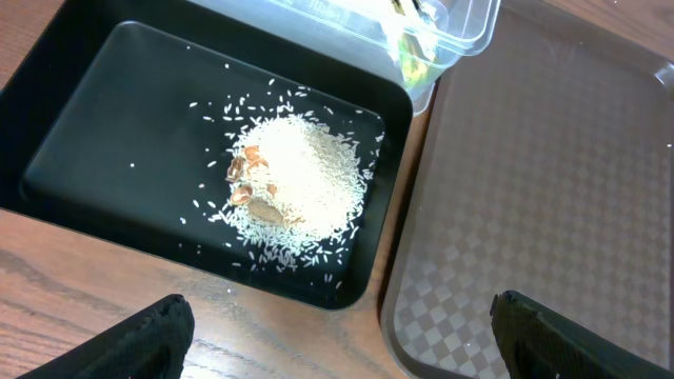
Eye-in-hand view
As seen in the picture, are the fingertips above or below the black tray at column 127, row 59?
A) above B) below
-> B) below
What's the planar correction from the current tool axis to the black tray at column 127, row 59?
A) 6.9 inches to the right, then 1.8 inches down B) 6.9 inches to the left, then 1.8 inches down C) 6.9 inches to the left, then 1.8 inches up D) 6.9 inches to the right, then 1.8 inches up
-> C) 6.9 inches to the left, then 1.8 inches up
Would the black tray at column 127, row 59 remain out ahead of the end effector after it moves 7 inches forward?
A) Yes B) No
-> A) Yes
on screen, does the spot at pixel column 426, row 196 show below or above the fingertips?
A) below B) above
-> B) above
